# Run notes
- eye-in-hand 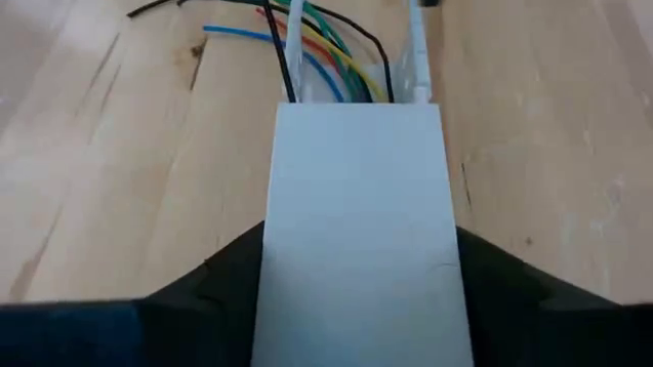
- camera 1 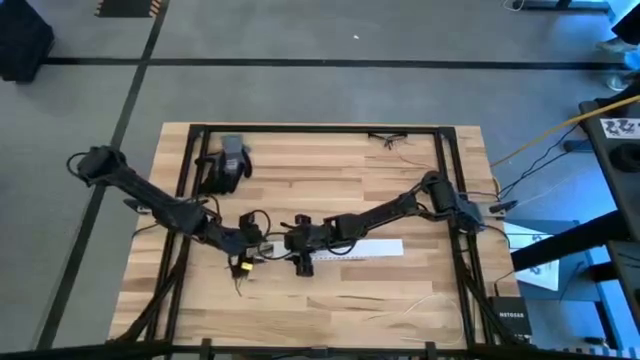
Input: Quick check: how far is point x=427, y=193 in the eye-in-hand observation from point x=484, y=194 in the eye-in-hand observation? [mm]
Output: My estimate is 61 mm.
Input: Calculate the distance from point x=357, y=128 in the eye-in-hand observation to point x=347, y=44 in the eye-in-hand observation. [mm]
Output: 99 mm or so.
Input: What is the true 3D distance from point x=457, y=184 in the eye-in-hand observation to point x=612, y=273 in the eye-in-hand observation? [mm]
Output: The distance is about 65 mm.
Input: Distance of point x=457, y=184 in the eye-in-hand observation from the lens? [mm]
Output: Looks like 143 mm.
